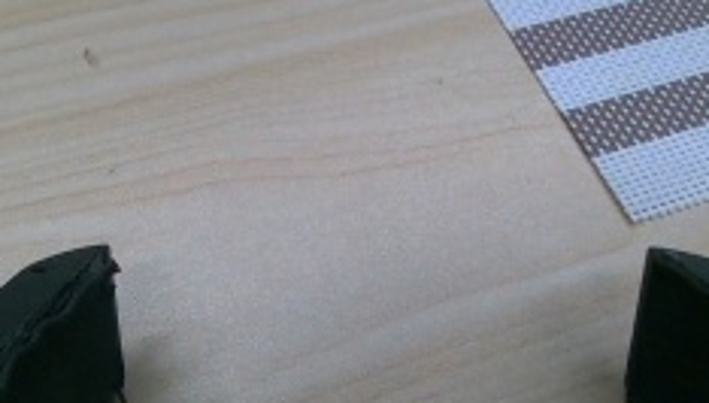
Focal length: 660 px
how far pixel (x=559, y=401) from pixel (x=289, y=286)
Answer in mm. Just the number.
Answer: 46
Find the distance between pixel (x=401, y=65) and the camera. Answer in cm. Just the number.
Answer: 13.5
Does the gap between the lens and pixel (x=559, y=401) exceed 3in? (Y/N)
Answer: Y
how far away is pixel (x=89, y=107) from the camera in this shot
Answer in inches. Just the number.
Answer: 4.9
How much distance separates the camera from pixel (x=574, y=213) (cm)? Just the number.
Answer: 11.8
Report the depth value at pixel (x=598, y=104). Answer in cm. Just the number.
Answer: 13.1
